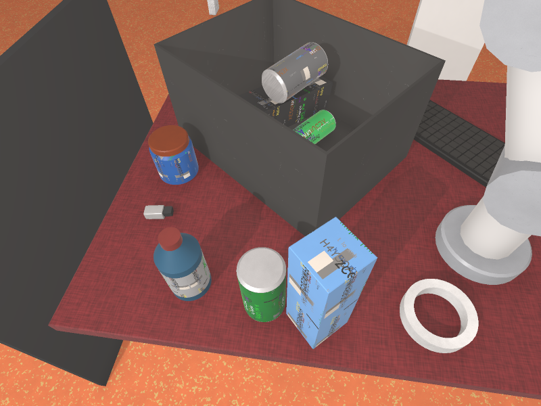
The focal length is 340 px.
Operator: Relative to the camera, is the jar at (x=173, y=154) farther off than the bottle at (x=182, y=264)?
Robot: Yep.
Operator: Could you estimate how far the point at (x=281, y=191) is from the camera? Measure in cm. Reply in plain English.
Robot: Close to 58.4 centimeters.
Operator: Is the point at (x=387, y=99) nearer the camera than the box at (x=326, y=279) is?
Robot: Nope.
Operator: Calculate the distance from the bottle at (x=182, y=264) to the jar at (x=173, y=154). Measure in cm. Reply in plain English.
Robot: ~24.5 centimeters
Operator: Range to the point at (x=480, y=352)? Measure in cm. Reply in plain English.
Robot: 49.5 centimeters or so.
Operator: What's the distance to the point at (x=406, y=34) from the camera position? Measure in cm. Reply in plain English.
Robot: It's about 224.6 centimeters away.
